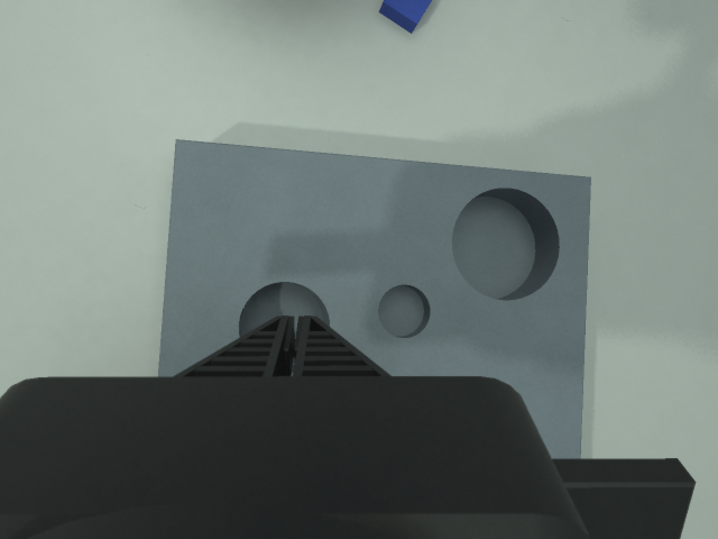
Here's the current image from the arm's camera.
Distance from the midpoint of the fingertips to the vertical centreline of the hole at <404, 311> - 3.7 centimeters
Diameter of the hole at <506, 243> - 3.6 centimeters
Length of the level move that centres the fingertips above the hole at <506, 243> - 7.4 centimeters
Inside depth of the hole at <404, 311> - 0.7 centimeters
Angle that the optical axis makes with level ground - 80 degrees
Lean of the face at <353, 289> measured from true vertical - 90 degrees
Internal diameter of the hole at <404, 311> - 1.7 centimeters
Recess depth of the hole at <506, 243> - 1.7 centimeters
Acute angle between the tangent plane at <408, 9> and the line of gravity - 89 degrees
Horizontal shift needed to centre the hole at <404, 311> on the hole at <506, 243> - 4.0 centimeters
